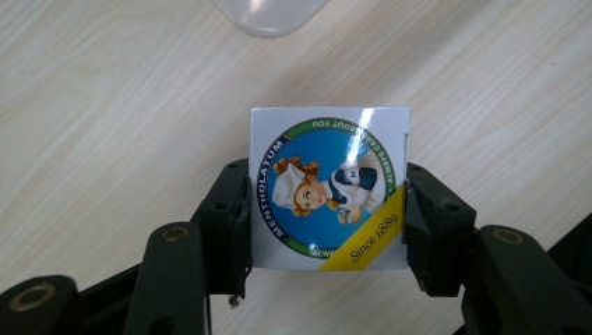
For a two-finger grasp, how wide is the small colourful packet (centimeters)? Round it.
That'd be about 4 cm.

